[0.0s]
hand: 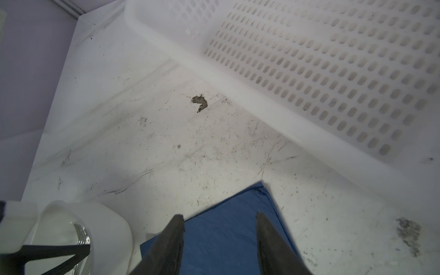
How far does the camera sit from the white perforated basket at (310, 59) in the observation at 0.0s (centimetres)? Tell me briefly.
It's about 18.6 cm away.
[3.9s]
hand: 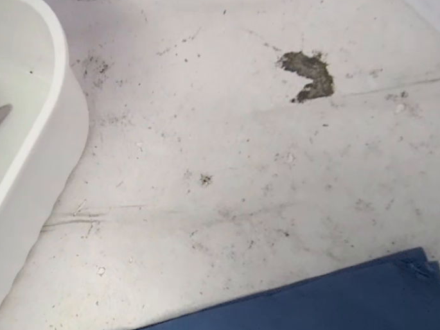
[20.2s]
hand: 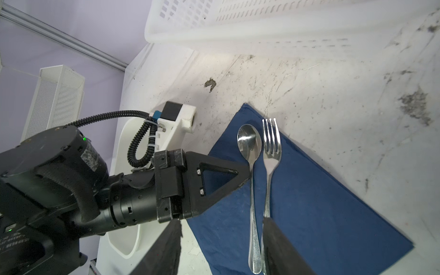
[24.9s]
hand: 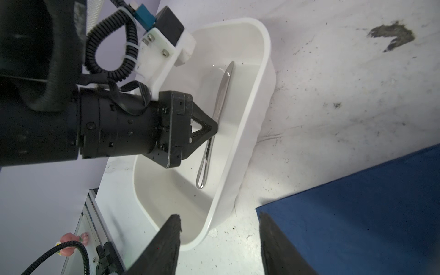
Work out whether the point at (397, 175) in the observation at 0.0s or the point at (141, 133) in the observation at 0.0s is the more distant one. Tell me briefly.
Probably the point at (141, 133) in the observation at 0.0s.
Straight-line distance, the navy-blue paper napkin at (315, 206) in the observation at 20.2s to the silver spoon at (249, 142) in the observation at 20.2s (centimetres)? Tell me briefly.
I get 9.7 cm.
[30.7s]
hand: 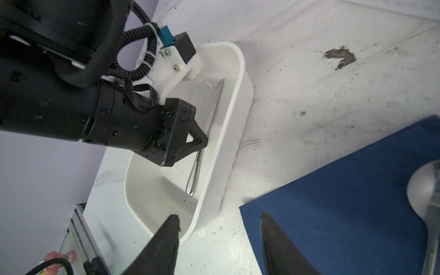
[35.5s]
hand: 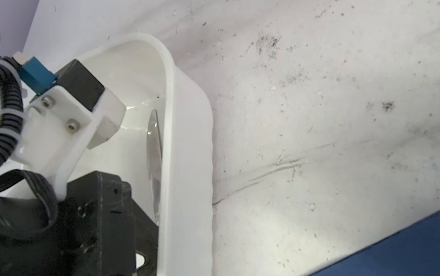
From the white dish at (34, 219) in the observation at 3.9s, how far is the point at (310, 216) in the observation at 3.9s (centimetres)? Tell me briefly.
Just about 13.9 cm.
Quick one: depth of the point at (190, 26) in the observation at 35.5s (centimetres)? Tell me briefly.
Roughly 28.3 cm from the viewpoint.
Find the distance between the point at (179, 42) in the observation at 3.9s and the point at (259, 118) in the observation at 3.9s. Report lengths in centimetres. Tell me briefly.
About 6.6 cm, straight-line.
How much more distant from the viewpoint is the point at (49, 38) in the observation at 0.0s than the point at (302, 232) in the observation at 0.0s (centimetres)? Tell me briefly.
Looks like 31.7 cm.
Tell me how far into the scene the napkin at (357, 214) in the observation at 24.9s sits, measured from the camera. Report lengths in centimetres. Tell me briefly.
13.1 cm, roughly.
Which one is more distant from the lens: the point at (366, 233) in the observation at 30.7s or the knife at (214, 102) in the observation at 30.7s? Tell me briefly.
The knife at (214, 102) in the observation at 30.7s, I'd say.
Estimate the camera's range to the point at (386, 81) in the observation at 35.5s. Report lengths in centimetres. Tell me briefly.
Maybe 18.0 cm.
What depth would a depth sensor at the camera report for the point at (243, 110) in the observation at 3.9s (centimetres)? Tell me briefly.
It's roughly 24.8 cm from the lens.
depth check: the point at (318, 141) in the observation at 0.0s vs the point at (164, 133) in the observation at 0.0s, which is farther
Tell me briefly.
The point at (164, 133) in the observation at 0.0s.
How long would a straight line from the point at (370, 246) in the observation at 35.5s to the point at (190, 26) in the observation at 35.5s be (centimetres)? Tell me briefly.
I get 22.2 cm.
